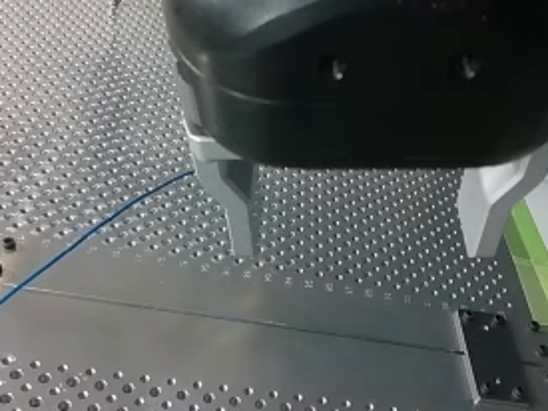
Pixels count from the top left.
- camera range to the spot at pixel (250, 350): 506mm
- more distant of the spot at pixel (54, 20) / the spot at pixel (244, 360): The spot at pixel (54, 20)
- depth reading for the spot at pixel (40, 292): 513mm
- the spot at pixel (377, 330) z-depth: 548mm
- distance camera to the spot at pixel (321, 280): 583mm
- distance from camera to the spot at pixel (431, 252): 645mm
- straight-line distance the spot at pixel (40, 292) to the spot at pixel (54, 20): 484mm
